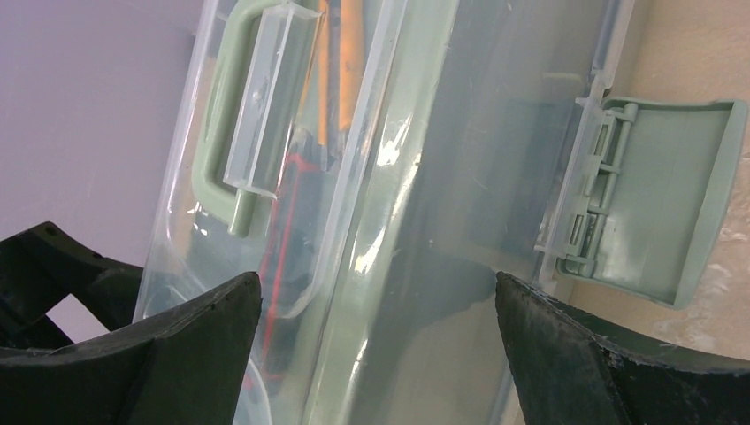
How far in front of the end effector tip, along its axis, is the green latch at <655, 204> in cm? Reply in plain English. 3.9cm forward.
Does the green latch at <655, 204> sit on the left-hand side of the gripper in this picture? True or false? False
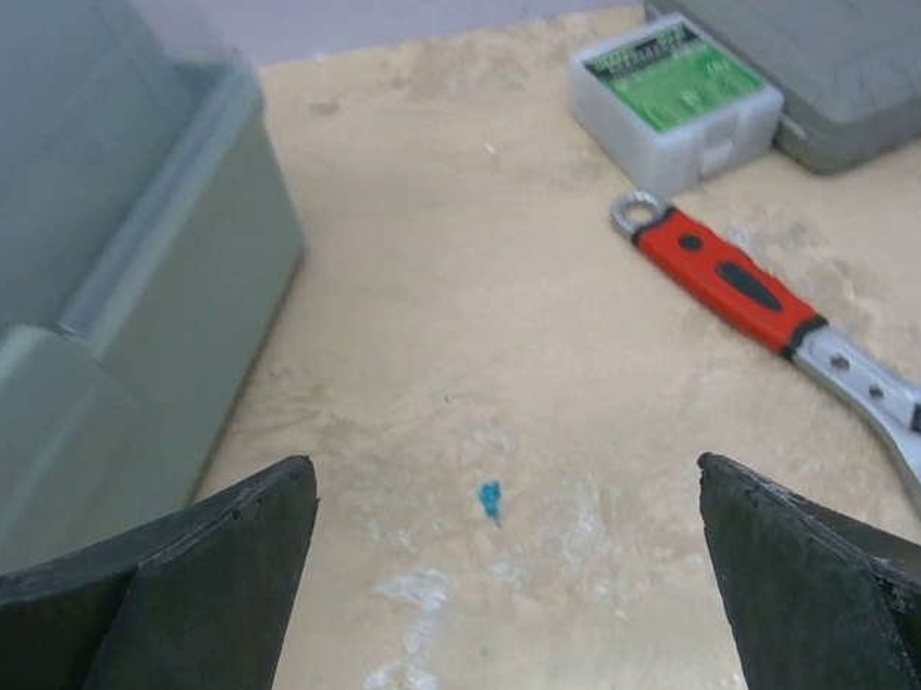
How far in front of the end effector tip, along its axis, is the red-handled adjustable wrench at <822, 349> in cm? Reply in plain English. 12.8cm forward.
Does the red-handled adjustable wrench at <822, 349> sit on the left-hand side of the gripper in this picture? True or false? False
